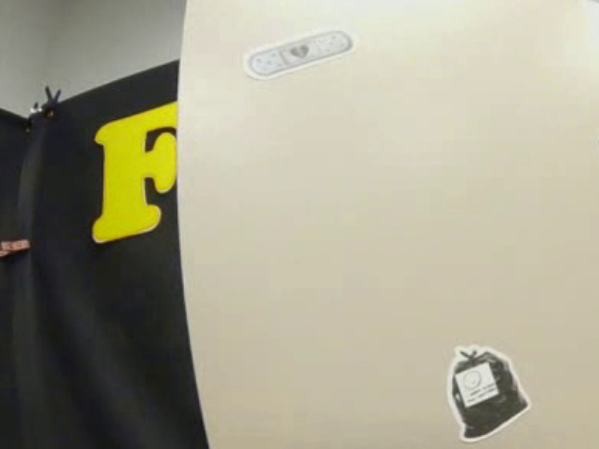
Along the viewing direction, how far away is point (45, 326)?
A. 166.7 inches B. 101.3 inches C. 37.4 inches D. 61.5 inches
C.
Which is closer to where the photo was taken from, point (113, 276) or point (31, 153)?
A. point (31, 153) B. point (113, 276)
B.
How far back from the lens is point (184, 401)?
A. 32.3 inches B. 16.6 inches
A.
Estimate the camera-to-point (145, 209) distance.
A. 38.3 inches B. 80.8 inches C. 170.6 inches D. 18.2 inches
A.
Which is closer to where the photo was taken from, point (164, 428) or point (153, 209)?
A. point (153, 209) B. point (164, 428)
B.
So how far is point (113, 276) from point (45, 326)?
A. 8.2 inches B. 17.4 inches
A.
